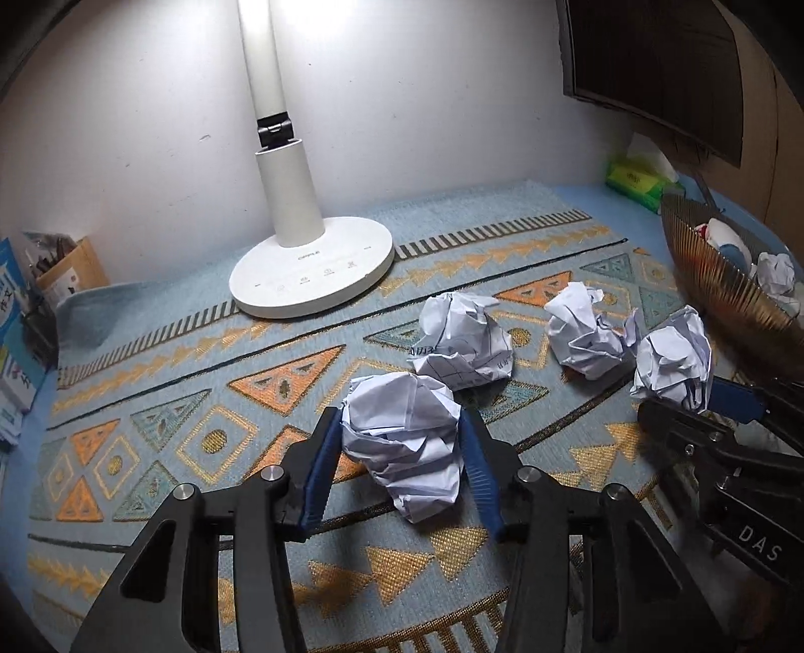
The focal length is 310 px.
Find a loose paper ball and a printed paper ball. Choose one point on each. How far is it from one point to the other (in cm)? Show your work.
Loose paper ball: at (583, 331), depth: about 13.3 cm
Printed paper ball: at (464, 346), depth: about 15.1 cm
Offset in the image plane: about 5.9 cm
Depth offset = 15.1 - 13.3 = 1.8 cm
Distance = sqrt(offset in the image plane^2 + depth offset^2) = sqrt(5.9^2 + 1.8^2) = 6.2 cm
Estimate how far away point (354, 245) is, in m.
0.26
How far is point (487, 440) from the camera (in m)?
0.09
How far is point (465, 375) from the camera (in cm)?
14.4
